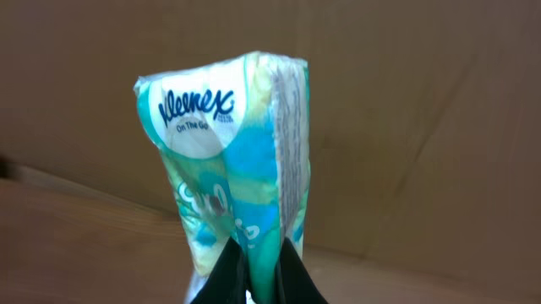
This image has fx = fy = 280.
- So how far away from us is pixel (475, 221) in this picture?
- 34.1 cm.
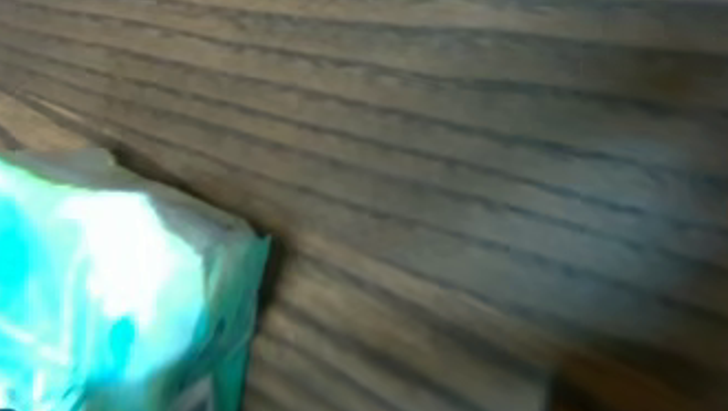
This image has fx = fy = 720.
- So how far away from us is pixel (459, 177) in this picture?
- 11.0 cm.
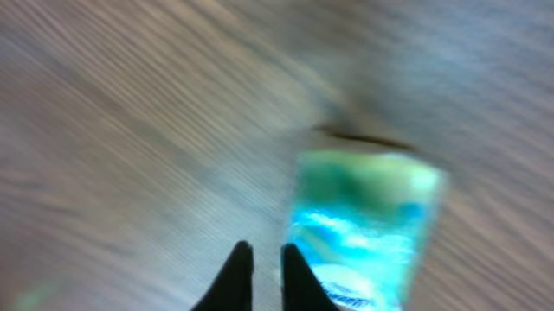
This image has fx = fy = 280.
- So how far away from us is pixel (210, 194) in this picture?
- 15.6 cm.
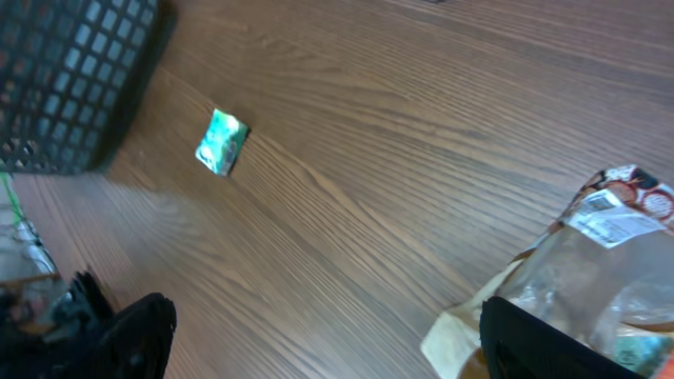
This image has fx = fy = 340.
- So how far away from us is pixel (344, 237) in this picture?
- 37.0 cm.
